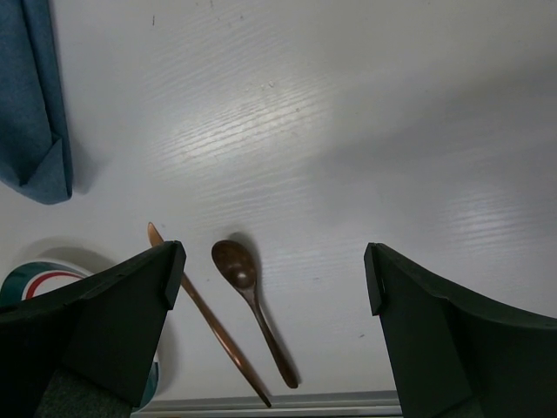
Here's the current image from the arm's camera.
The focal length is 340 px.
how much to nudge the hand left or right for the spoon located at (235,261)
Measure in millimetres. I'd say 35 mm left.
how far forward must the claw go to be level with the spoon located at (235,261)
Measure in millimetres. I'd say 61 mm.
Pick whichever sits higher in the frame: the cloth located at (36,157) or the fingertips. The cloth located at (36,157) is higher in the frame.
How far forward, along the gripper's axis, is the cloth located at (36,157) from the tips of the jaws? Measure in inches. Approx. 4.9 in.
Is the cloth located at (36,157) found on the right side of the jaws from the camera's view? No
